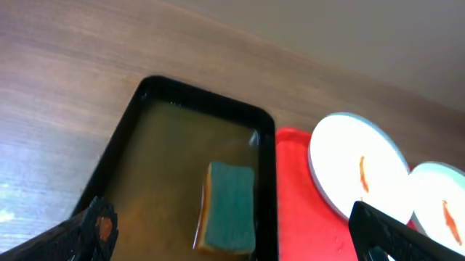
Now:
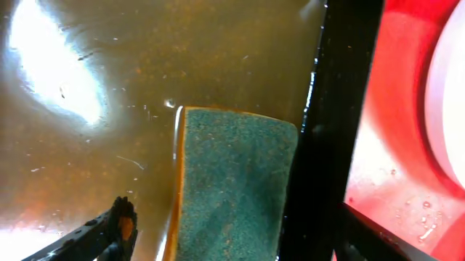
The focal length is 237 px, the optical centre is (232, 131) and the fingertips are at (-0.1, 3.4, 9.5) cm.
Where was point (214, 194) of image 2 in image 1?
[224, 194]
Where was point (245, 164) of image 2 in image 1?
[235, 181]
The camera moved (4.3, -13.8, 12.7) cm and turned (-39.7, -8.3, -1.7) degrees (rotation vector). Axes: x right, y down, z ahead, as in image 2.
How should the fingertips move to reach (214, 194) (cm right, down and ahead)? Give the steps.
Match in image 1: (224, 194)
Lens distortion: small
Without the rotation = (224, 194) rotated by (39.7, 8.3, 1.7) degrees = (261, 21)
Disparity in y = 21 - 194 = -173 px
Pixels from centre = 21 - 131 = -110 px
Depth = (focal length × move down - pixels from centre × move ahead) / disparity = (237 × (-13.8) - (-110) × 12.7) / (-173) = (-3270.6 - (-1397)) / (-173) = -1873.6 / (-173) = 10.8 cm
Right of the camera = (x - centre x) × depth / focal length = (214 - 232) × 10.8 / 237 = -0.8 cm
Down from the camera = (y - centre y) × depth / focal length = (194 - 131) × 10.8 / 237 = 2.9 cm
From the fingertips = (right, down, depth) - fingertips = (-0.8, 2.9, 10.8) - (-0.1, 3.4, 9.5) = (-0.7, -0.5, 1.3) cm
Between the fingers? maybe
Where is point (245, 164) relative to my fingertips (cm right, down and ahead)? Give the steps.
Match in image 1: (235, 181)
Lens distortion: small
Without the rotation = (235, 181) rotated by (39.7, 8.3, 1.7) degrees = (274, 6)
Disparity in y = 6 - 164 = -158 px
Pixels from centre = 6 - 131 = -125 px
Depth = (focal length × move down - pixels from centre × move ahead) / disparity = (237 × (-13.8) - (-125) × 12.7) / (-158) = (-3270.6 - (-1587.5)) / (-158) = -1683.1 / (-158) = 10.7 cm
Right of the camera = (x - centre x) × depth / focal length = (245 - 232) × 10.7 / 237 = 0.6 cm
Down from the camera = (y - centre y) × depth / focal length = (164 - 131) × 10.7 / 237 = 1.5 cm
From the fingertips = (right, down, depth) - fingertips = (0.6, 1.5, 10.7) - (-0.1, 3.4, 9.5) = (0.7, -1.9, 1.2) cm
Between the fingers? no
